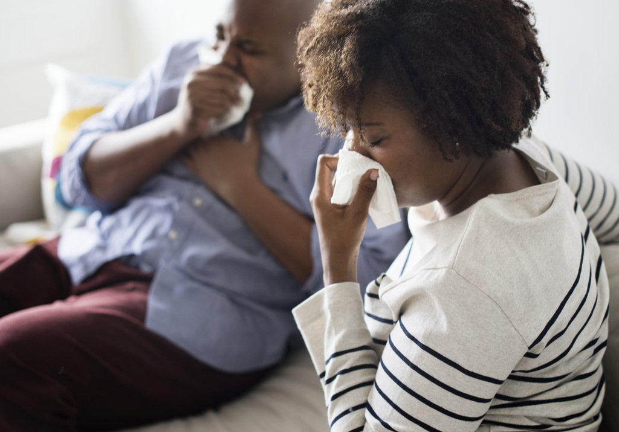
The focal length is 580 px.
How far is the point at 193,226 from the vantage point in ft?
4.48

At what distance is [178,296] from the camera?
1.29 meters

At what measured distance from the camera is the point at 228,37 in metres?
1.33

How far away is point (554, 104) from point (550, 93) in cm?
3

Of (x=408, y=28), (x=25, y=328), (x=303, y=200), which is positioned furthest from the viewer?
(x=303, y=200)

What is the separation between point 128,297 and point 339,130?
716 millimetres

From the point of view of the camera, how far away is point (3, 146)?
1.83m

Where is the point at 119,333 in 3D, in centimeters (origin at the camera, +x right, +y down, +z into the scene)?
(-38, 24, 120)

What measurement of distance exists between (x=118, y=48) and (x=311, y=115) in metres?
2.02

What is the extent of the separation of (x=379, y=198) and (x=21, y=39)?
248 centimetres

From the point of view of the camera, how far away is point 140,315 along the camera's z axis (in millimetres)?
1261

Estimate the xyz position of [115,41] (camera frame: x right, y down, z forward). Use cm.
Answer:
(-98, -88, 299)

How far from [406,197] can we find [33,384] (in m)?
0.77

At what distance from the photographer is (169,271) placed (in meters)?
1.32

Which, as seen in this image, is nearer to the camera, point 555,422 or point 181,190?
point 555,422

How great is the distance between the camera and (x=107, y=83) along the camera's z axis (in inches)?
75.5

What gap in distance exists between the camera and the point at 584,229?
86 centimetres

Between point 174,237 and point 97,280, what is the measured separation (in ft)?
0.69

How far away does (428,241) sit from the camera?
811mm

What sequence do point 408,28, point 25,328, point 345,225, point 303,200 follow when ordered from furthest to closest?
1. point 303,200
2. point 25,328
3. point 345,225
4. point 408,28

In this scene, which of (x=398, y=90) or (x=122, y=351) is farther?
(x=122, y=351)

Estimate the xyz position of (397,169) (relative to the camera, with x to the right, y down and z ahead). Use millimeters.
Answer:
(115, -61, 759)

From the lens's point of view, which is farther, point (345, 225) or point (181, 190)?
point (181, 190)
